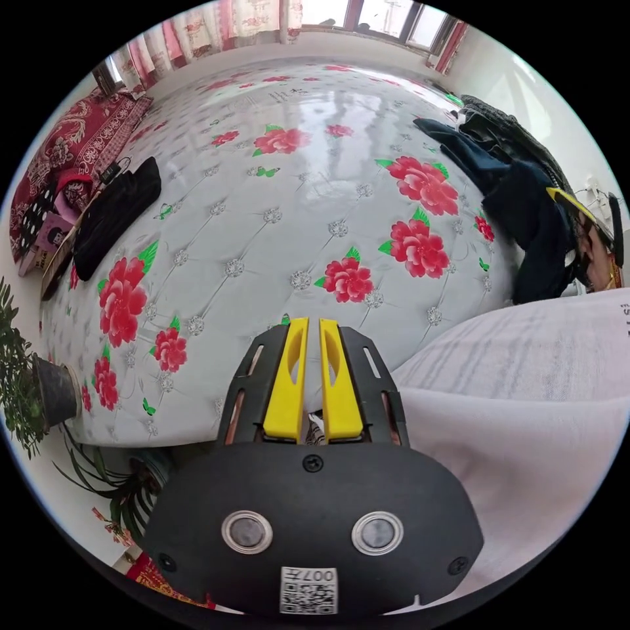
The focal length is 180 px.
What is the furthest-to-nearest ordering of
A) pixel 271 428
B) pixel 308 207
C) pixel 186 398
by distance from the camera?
pixel 308 207, pixel 186 398, pixel 271 428

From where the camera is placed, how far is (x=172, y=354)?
0.282 meters

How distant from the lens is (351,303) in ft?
1.023

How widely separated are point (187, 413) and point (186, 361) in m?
0.101

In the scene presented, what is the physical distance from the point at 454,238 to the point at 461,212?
117 millimetres

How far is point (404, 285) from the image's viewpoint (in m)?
0.322

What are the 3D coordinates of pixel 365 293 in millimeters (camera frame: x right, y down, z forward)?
(85, -48, 315)

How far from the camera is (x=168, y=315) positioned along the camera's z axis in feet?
0.952

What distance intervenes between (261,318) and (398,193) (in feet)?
1.364

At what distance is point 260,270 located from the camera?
0.311m

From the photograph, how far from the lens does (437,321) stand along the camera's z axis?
31.7cm

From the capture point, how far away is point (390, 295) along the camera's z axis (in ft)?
1.040

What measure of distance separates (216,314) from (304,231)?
0.726 feet

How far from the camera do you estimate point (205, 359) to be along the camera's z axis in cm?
28.5

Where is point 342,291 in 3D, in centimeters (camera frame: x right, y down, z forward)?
(4.4, -5.1, 31.4)

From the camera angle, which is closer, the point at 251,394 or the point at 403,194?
the point at 251,394

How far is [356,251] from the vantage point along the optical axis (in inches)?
12.84

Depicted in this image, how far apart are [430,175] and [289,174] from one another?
395mm

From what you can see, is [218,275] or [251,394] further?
[218,275]

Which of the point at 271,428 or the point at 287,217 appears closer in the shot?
the point at 271,428

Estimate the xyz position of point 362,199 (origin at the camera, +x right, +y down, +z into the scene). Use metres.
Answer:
(0.099, -0.261, 0.342)

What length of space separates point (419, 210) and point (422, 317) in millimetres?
258

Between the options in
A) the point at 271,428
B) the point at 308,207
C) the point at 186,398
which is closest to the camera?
the point at 271,428
